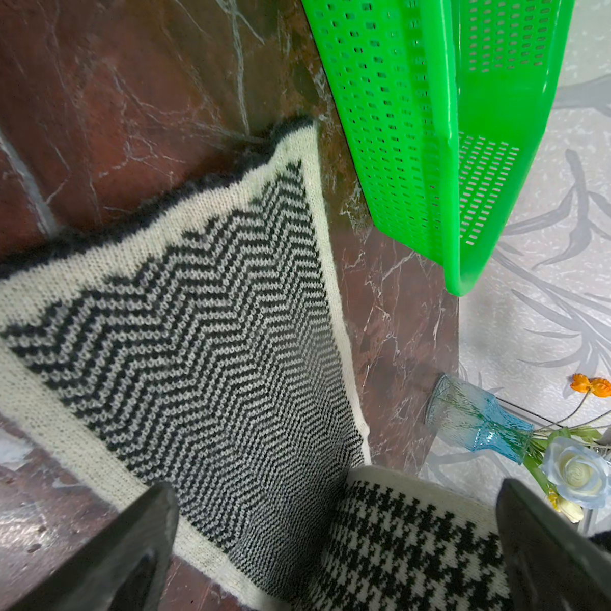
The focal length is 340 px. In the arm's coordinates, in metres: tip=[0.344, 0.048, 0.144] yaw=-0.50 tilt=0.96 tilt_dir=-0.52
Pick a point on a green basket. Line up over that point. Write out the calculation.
Green basket: at (441, 73)
Going straight down, the gripper lands at: (113, 341)
Gap right in the image ≈ 0.114 m
Gap up in the image ≈ 0.103 m
Image right, in the arm's axes = (cos(yaw), sin(yaw)) = (cos(-0.50), sin(-0.50)) = (0.878, -0.479)
Image up, in the arm's axes = (-sin(yaw), cos(yaw)) = (0.479, 0.878)
Move = gap right · image right + gap up · image up = 0.114 · (0.878, -0.479) + 0.103 · (0.479, 0.878) = (0.149, 0.036) m
Target = tip + move = (0.344, 0.048) + (0.149, 0.036) = (0.493, 0.084) m
Distance to move = √(0.149² + 0.036²) = 0.153 m
Lined up already (within 0.02 m)? 0.153 ≥ 0.02, so no
